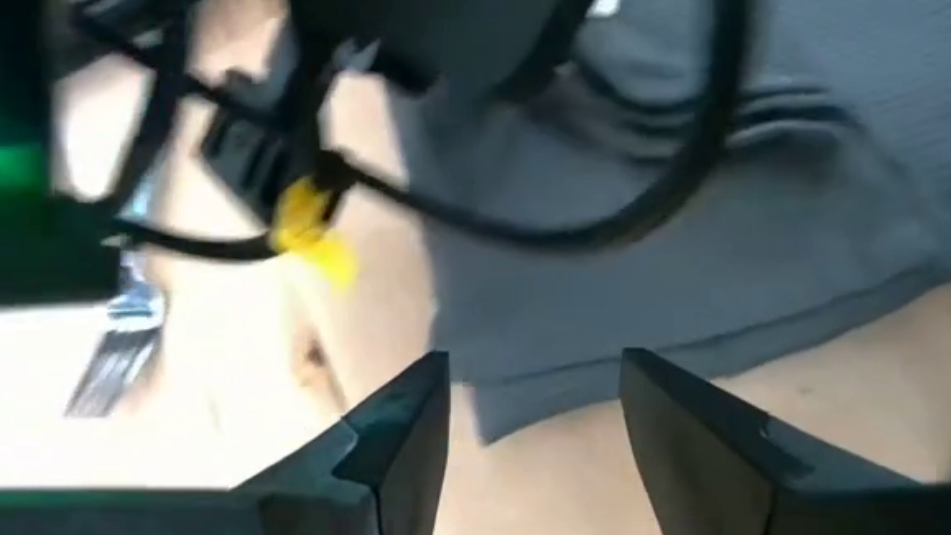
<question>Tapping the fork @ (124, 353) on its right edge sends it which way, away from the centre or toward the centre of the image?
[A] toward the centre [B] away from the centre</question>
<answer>[B] away from the centre</answer>
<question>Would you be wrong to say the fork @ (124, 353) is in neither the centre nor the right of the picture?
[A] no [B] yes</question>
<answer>[A] no</answer>
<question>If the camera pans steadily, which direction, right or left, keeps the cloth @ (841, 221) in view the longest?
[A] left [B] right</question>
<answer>[B] right</answer>
